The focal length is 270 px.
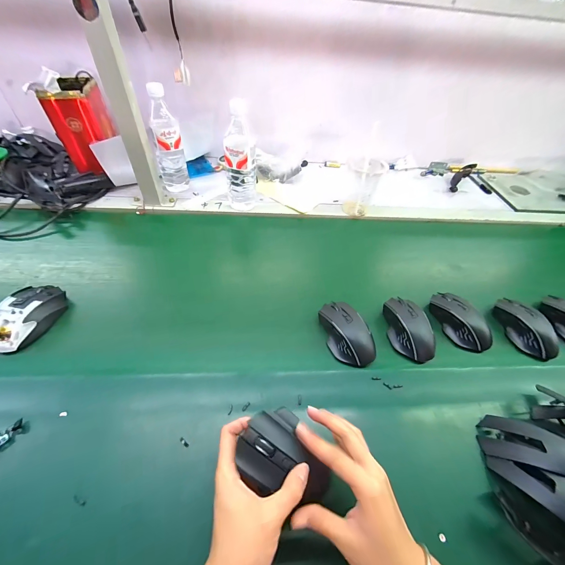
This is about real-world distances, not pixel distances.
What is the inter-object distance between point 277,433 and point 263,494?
0.163 ft

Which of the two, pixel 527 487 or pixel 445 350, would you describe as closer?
pixel 527 487

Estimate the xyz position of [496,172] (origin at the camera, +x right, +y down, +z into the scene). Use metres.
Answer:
(0.709, -0.365, 0.902)

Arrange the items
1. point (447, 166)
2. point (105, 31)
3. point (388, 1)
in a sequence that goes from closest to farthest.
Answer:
1. point (105, 31)
2. point (388, 1)
3. point (447, 166)

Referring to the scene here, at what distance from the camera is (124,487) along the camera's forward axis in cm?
31.0

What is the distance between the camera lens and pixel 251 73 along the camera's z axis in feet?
2.333

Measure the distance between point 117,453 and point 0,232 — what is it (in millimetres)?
572

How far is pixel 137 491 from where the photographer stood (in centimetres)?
30.9

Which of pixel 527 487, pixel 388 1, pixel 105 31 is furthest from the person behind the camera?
pixel 388 1

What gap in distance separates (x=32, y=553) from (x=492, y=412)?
56.4cm

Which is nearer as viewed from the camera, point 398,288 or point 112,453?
point 112,453

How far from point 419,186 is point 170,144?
71.8 cm

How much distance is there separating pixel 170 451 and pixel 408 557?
266 mm

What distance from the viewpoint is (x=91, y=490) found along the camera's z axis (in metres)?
0.306

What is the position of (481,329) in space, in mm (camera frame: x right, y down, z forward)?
(332, 79, 454)

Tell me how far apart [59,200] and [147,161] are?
0.229 m

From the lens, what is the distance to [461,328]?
1.521 ft

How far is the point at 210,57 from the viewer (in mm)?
673

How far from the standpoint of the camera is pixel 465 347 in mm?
466

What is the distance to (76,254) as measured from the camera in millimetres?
556

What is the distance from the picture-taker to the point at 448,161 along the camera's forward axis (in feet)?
2.941

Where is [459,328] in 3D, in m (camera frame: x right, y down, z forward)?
(0.303, 0.080, 0.467)

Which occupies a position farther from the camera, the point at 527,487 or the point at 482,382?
the point at 482,382
